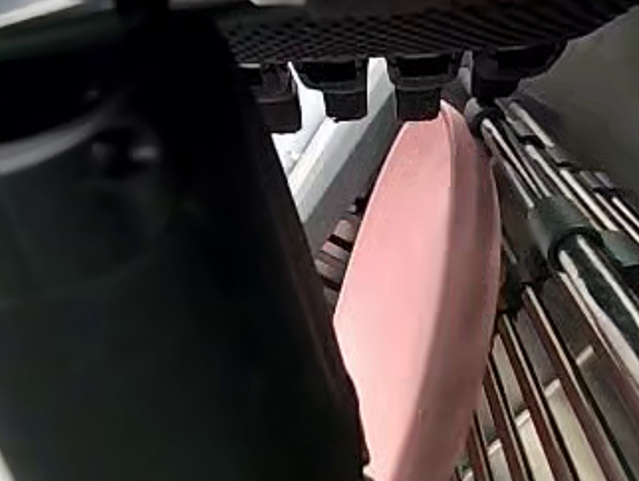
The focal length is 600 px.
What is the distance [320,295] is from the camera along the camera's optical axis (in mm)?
78

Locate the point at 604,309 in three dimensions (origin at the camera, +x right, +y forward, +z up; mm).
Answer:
(65, 134, -16)

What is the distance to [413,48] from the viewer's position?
0.08 metres

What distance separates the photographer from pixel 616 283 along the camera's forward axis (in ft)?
0.45

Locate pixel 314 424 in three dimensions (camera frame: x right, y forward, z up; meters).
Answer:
(-0.001, 0.068, -0.021)

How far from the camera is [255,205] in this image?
2.41 inches

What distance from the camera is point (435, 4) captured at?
0.209 feet

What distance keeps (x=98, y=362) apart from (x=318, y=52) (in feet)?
0.16

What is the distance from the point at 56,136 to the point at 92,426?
0.084 ft

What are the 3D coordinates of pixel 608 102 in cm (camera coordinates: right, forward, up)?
(14.6, 29.5, 7.0)

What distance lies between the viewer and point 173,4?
0.06m

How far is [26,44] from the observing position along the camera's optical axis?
0.05m

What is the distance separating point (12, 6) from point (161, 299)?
28 millimetres

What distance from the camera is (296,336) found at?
6.7 cm

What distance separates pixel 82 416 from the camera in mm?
56

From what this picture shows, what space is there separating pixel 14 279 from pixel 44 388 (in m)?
0.01
